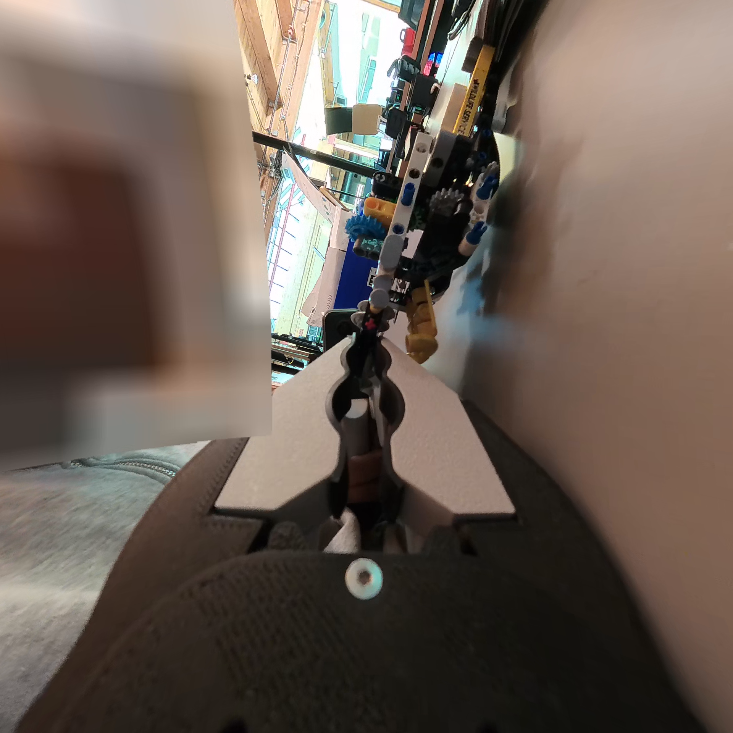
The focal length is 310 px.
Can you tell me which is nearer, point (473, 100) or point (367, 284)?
point (473, 100)

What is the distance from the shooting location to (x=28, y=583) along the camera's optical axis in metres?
0.178

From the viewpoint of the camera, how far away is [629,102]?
0.280 feet

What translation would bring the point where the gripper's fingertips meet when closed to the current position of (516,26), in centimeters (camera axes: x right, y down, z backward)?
(10.0, -21.1, -5.2)

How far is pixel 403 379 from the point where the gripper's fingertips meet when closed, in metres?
0.054

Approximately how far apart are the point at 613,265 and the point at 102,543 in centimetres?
31.2

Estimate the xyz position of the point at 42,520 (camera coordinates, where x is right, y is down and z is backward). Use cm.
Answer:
(-21.7, 10.3, -20.6)

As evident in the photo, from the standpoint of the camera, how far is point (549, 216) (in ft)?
0.364

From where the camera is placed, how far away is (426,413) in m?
0.089

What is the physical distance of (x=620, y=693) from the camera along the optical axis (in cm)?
3.9

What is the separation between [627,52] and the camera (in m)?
0.091

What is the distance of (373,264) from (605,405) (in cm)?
62.9

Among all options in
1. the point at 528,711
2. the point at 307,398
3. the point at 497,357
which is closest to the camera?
the point at 528,711

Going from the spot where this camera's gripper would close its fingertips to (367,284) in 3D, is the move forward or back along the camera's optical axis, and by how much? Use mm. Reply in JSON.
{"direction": "forward", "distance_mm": 502}

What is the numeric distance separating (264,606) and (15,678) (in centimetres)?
18.5

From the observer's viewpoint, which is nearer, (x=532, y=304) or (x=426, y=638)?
(x=426, y=638)

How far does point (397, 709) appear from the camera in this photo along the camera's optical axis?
38 millimetres

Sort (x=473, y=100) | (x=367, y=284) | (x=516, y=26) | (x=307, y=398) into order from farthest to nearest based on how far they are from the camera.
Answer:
(x=367, y=284)
(x=516, y=26)
(x=473, y=100)
(x=307, y=398)

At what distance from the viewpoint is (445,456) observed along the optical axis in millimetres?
76

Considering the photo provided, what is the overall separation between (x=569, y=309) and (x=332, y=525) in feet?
0.696

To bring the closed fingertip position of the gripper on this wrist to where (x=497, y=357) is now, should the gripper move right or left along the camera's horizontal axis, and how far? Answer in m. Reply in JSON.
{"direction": "right", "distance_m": 0.053}

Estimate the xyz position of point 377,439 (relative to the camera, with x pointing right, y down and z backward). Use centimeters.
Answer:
(0.9, 5.8, -24.2)

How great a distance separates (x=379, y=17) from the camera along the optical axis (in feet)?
15.346

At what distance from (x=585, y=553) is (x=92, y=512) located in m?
0.298

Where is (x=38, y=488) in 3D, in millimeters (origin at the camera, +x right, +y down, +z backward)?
(-238, 89, -224)

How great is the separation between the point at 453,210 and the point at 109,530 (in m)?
0.297

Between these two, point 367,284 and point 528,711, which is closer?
point 528,711
